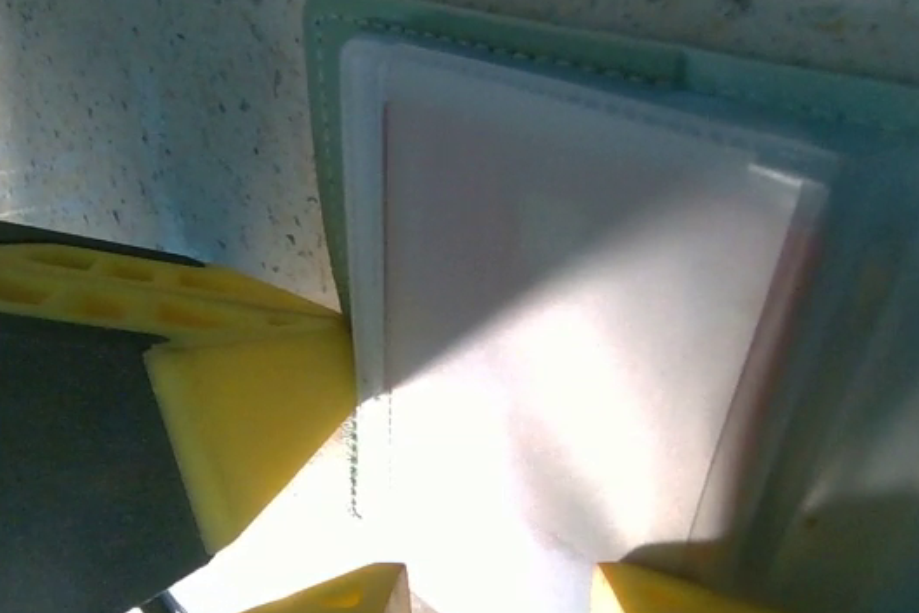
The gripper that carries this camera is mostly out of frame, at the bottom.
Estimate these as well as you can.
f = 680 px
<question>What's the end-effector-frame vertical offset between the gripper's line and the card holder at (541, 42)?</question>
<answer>up 6.9cm</answer>
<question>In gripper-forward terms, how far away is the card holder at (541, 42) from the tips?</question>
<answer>2.1cm</answer>
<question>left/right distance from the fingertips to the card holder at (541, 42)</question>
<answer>right 0.5cm</answer>
